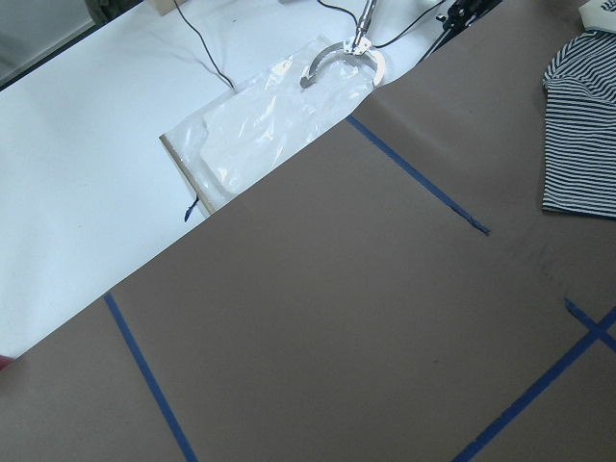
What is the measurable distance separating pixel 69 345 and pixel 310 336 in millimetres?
304

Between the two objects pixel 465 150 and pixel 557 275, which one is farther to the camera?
pixel 465 150

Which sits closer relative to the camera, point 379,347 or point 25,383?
point 379,347

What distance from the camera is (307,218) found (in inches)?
22.59

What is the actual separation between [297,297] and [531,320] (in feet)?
0.832

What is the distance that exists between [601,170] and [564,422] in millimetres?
294

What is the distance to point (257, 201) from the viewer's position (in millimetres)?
600

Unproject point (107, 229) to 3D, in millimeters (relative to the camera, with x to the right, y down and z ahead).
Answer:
(-340, -7, 758)

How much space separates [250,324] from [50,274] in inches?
16.47

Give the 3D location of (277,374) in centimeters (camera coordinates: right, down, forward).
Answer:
(-3.4, 15.5, 49.2)

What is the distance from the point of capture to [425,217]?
1.783 feet

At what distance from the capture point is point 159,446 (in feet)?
1.578

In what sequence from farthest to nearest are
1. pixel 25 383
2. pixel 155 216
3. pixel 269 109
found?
pixel 269 109 → pixel 155 216 → pixel 25 383

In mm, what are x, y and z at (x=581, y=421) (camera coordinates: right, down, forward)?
(257, 176, 419)

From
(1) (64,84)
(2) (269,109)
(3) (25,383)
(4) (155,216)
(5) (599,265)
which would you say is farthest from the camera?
(1) (64,84)

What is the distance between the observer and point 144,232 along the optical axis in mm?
741

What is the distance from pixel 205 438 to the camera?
1.561 ft

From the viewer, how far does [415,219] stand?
545 mm

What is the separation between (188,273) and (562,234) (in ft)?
1.466

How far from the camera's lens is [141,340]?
541mm

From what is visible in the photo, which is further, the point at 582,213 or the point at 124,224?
the point at 124,224

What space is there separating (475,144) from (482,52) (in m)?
0.166

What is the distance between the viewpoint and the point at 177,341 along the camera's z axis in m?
0.532
